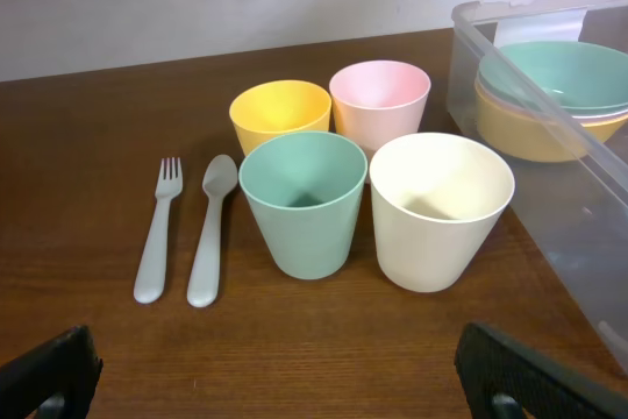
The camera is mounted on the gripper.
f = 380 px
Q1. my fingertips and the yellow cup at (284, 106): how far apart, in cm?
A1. The fingertips are 25.6 centimeters from the yellow cup at (284, 106).

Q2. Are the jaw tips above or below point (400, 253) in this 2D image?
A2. The jaw tips appear below point (400, 253) in the 2D image.

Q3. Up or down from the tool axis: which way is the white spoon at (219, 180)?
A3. To aim directly at the white spoon at (219, 180), the end effector must shift, in its own frame, down.

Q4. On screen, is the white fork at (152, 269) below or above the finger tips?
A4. In the image, the white fork at (152, 269) is above the finger tips.

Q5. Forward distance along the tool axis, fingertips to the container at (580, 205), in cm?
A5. 12.1 centimeters from the fingertips.

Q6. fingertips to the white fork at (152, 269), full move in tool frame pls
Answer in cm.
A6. The fingertips will meet the white fork at (152, 269) after a gripper-frame move of 9.9 centimeters to the left, 9.6 centimeters down and 17.0 centimeters forward.

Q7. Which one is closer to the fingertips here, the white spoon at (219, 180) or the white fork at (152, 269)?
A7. The white fork is nearer.

